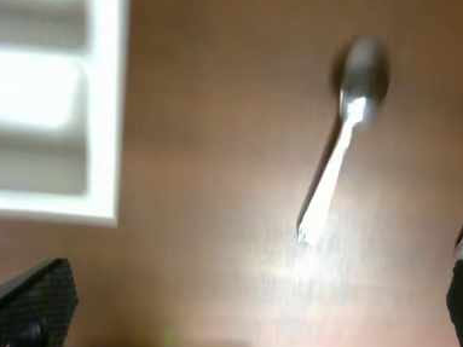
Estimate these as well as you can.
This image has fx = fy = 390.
**When the gripper slides sideways to push the shiny metal handle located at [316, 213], which side of the gripper leads, right or left, from the camera's view?**
Right

**Rotating the image by a half turn, which half holds the shiny metal handle, right or left?**
Left

